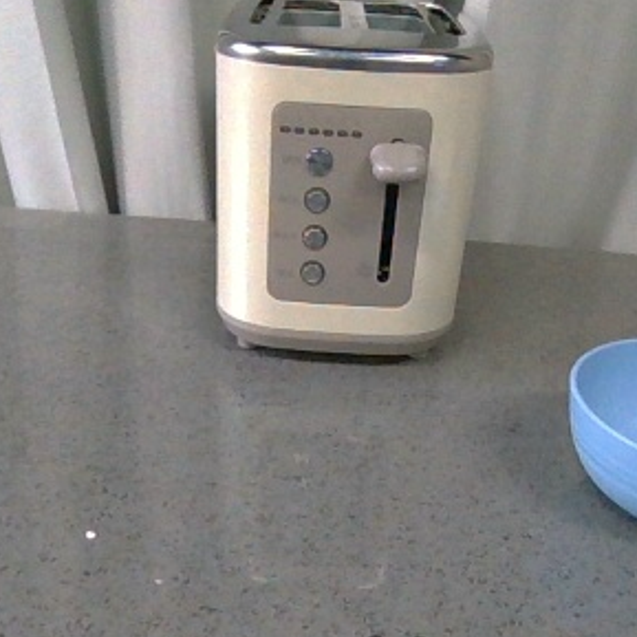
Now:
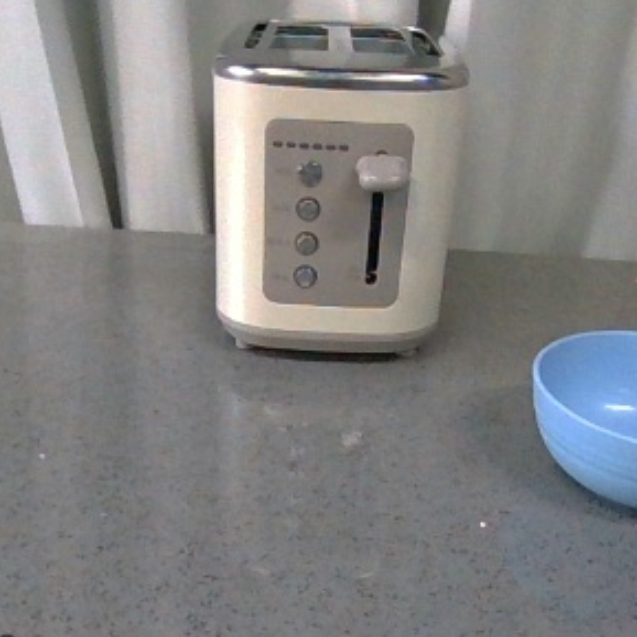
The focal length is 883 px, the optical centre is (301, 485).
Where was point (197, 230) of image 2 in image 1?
[197, 217]
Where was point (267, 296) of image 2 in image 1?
[272, 293]
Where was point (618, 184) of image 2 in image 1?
out of view
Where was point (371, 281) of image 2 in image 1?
[383, 278]
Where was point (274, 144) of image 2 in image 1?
[281, 129]
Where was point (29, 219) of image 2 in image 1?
[21, 203]
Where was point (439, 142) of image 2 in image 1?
[459, 129]
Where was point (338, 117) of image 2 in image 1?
[350, 101]
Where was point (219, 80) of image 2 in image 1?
[222, 58]
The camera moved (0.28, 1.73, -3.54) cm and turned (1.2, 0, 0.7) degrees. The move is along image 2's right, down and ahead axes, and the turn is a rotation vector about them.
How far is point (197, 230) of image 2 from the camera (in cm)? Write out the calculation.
Same point in image 1: (197, 217)
Lens distortion: small
Without the rotation = (197, 217) rotated by (-1.2, 0, -0.7) degrees = (194, 238)
Shift in y = 238 - 230 = 8 px, too small to triangulate
Depth by eye ~ 80.6 cm
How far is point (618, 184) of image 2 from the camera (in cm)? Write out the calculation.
Same point in image 1: out of view, so can't triangulate
Depth by eye ~ 74.0 cm
